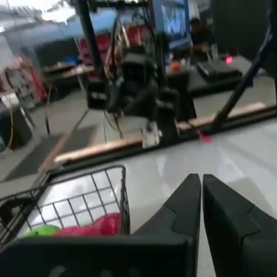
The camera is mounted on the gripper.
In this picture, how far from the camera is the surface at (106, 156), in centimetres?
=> Looks like 77.1cm.
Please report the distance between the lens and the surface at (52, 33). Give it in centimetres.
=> 433.2cm or so.
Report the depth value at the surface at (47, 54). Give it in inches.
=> Close to 174.6in.
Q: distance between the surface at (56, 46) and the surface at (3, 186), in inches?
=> Best guess: 98.3in.
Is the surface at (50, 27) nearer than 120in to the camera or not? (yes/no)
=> no
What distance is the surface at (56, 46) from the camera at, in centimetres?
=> Somewhere near 440.2cm.
